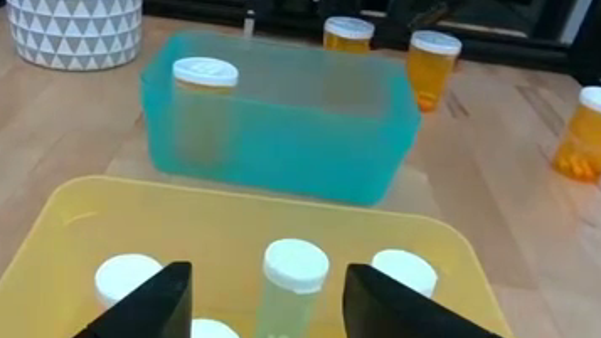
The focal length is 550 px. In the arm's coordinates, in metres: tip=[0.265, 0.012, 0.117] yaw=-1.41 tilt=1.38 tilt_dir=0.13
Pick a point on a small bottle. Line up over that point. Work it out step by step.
Small bottle: at (295, 261)
Spot straight below the gripper: below the picture
Error right in the picture: about 0.029 m
Error up in the picture: about 0.096 m
Picture right, in the arm's axes = (cos(yaw), sin(yaw)) = (cos(-1.41), sin(-1.41)) = (0.160, -0.987)
Picture up, in the arm's axes = (-sin(yaw), cos(yaw)) = (0.987, 0.160)
Move = error right * picture right + error up * picture up = 0.029 * (0.160, -0.987) + 0.096 * (0.987, 0.160) = (0.099, -0.013) m
Goal = tip + move = (0.265, 0.012) + (0.099, -0.013) = (0.364, -0.001) m
Distance to move = sqrt(0.099^2 + (-0.013)^2) = 0.100 m
Lined up before the move (within 0.02 m)? 0.100 >= 0.02, so no
